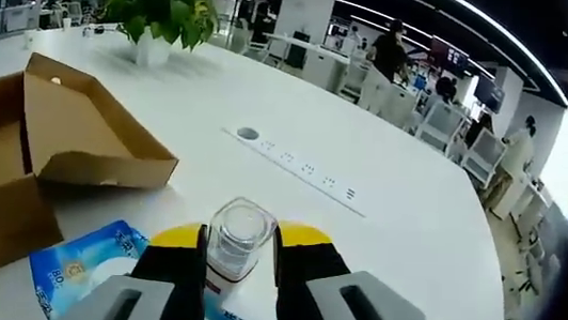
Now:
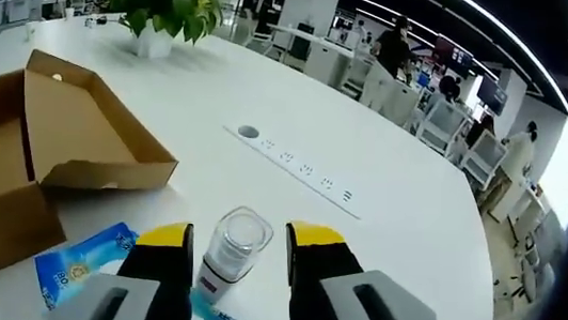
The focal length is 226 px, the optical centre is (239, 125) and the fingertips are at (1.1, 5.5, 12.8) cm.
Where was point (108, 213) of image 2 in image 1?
[106, 211]
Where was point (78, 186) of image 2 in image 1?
[76, 182]
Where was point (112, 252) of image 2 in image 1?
[111, 249]
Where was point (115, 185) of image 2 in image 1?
[115, 182]
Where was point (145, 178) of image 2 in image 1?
[145, 176]
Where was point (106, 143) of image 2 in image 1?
[105, 144]
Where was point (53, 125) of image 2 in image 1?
[53, 124]
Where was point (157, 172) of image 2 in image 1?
[157, 171]
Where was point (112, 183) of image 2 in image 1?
[111, 179]
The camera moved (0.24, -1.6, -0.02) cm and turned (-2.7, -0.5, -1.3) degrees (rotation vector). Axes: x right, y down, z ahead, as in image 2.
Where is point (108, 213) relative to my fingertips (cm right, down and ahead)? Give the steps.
In image 1: (106, 211)
Lens distortion: too large to triangulate
Depth ≈ 20.8 cm
Right of the camera ≈ -14.7 cm
Down from the camera ≈ 9.8 cm
Offset = (right, down, depth) - fingertips = (-14.7, 9.8, 20.8) - (1.1, 5.5, 12.8) = (-15.8, 4.3, 8.0) cm
Would closing now pinch that exact spot? no
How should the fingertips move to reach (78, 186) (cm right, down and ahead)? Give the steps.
In image 1: (76, 182)
Lens distortion: too large to triangulate
Depth ≈ 14.7 cm
Right of the camera ≈ -13.3 cm
Down from the camera ≈ 5.0 cm
Offset = (right, down, depth) - fingertips = (-13.3, 5.0, 14.7) - (1.1, 5.5, 12.8) = (-14.4, -0.5, 1.9) cm
Would closing now pinch that exact spot? no
